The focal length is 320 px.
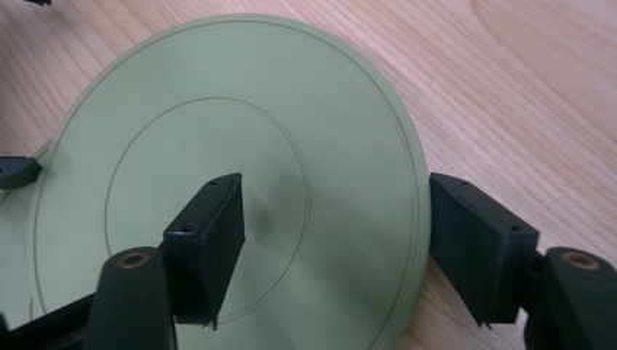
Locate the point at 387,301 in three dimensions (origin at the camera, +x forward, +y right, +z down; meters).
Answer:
(0.093, 0.024, 0.037)

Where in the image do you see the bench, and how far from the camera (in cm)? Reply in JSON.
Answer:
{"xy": [526, 88], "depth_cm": 11.6}

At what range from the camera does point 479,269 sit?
7.0 cm

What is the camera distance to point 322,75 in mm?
120

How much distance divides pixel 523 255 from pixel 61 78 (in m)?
0.21

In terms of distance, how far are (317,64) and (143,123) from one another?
7.6 centimetres

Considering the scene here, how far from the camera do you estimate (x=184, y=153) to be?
12.5 centimetres

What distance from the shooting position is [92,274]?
11.4 cm

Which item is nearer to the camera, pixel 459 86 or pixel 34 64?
pixel 459 86

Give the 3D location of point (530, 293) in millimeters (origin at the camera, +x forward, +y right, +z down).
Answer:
(63, 45, 24)

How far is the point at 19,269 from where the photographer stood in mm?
135

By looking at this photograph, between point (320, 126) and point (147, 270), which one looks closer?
point (147, 270)

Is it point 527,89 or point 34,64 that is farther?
point 34,64

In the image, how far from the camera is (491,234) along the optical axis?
65 millimetres

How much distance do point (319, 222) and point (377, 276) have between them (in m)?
0.03

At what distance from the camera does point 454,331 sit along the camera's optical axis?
0.353 feet

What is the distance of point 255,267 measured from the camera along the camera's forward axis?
0.333ft

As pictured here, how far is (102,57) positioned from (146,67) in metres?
0.05
